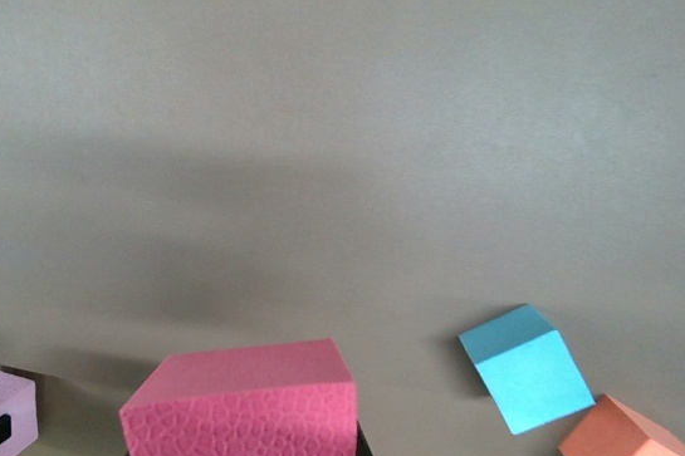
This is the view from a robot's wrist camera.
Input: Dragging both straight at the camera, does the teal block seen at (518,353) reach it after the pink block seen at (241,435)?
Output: yes
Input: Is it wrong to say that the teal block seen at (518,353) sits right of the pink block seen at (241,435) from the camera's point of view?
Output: no
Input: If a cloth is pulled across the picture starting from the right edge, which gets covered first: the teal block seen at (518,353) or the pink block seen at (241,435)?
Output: the teal block
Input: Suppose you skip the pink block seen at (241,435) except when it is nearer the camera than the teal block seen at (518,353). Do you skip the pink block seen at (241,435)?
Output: no
